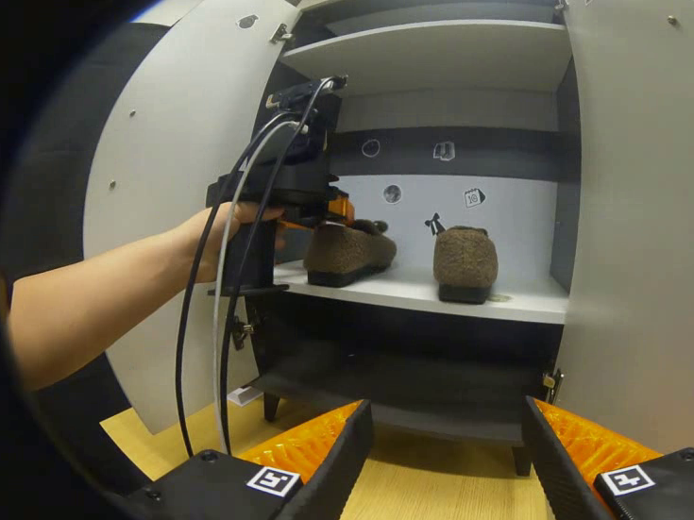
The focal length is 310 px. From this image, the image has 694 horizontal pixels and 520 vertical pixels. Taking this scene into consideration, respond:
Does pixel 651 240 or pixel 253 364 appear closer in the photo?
pixel 651 240

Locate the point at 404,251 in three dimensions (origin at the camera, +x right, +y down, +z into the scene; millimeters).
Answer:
(119, -20, 620)

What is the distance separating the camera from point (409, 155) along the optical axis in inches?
23.09

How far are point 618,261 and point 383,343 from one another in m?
0.53

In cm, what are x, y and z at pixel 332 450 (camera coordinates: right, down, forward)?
(-1.2, 8.0, 9.4)

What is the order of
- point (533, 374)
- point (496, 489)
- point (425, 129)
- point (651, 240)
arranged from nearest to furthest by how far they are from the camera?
point (651, 240), point (496, 489), point (533, 374), point (425, 129)

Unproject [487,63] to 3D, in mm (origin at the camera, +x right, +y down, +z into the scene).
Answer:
(204, -407, 387)

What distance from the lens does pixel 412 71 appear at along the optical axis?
18.70 inches

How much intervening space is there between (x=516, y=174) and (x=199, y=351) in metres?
0.65

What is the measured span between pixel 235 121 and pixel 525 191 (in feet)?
1.75

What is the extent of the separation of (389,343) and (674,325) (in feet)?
1.88

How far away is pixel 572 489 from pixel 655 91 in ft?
0.83

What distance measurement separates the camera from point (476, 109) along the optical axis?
0.51 m

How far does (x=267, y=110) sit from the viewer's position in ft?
1.51

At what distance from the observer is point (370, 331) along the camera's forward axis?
0.66 meters

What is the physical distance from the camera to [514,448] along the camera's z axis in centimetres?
32.2

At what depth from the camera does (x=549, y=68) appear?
33.5 centimetres

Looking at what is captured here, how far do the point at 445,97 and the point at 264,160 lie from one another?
18.05 inches

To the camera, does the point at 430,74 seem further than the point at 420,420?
Yes

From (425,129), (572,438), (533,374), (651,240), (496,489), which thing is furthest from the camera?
(425,129)

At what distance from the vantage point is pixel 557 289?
35.7 cm

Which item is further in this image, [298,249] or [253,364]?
[298,249]

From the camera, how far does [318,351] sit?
0.59 metres
